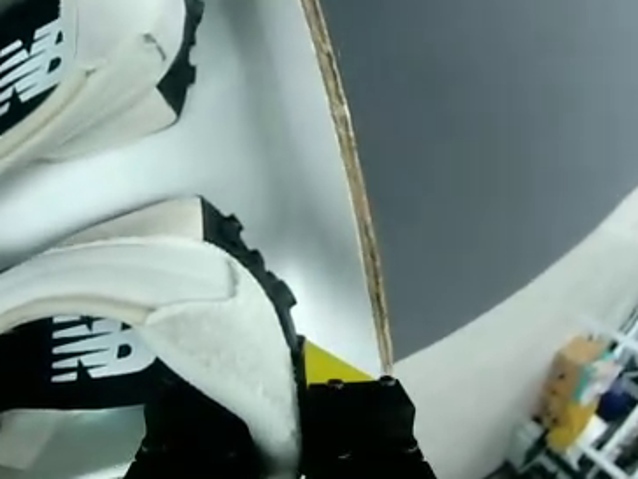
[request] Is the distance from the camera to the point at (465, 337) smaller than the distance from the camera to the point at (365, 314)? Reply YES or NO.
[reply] NO
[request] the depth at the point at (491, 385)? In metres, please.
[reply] Around 1.819 m.
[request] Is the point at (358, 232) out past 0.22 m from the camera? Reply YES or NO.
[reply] NO
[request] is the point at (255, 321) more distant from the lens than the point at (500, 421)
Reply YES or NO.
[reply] NO
